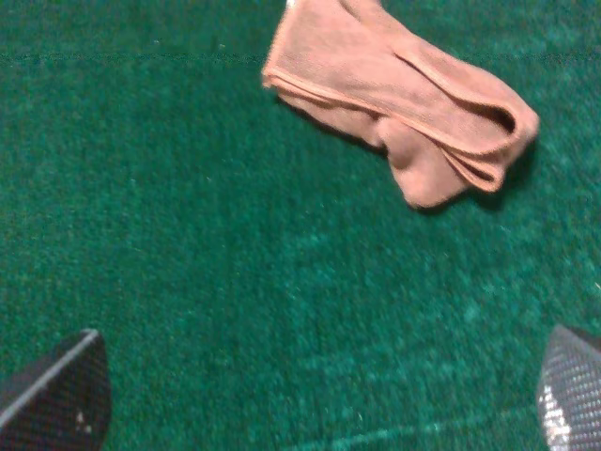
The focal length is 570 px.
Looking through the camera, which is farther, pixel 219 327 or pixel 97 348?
pixel 219 327

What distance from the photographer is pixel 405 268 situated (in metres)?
0.364

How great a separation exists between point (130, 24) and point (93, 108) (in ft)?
0.249

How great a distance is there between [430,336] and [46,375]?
0.928 ft

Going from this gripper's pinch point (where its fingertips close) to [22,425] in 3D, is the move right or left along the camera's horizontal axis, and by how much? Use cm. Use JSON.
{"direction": "left", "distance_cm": 4.3}

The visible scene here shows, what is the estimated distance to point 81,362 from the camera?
4.00 inches

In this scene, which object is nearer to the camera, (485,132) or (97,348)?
(97,348)

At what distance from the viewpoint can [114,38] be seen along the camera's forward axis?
0.422m

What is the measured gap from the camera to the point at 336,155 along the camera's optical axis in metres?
0.393

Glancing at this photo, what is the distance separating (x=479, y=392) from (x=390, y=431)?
0.059m

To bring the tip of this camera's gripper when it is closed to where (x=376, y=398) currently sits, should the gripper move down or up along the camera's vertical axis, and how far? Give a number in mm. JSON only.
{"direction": "down", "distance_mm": 69}

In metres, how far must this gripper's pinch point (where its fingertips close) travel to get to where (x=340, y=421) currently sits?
0.218

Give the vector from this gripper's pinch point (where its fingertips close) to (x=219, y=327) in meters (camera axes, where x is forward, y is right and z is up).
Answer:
(0.219, -0.055, -0.030)

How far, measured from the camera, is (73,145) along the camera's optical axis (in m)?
0.386

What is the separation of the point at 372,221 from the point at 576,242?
0.442 feet

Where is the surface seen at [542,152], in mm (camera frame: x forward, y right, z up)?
(402, 166, 53)

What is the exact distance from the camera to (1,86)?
0.402 m

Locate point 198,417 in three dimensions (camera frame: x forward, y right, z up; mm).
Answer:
(323, -60, -107)

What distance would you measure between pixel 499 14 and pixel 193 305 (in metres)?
0.321

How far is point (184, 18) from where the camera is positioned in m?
0.431

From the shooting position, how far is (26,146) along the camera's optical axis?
385mm

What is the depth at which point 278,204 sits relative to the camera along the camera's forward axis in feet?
1.233

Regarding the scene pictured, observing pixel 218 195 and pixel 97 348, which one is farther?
pixel 218 195

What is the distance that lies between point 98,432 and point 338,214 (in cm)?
28.1

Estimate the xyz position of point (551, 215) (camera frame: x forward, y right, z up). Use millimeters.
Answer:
(385, 165, 8)
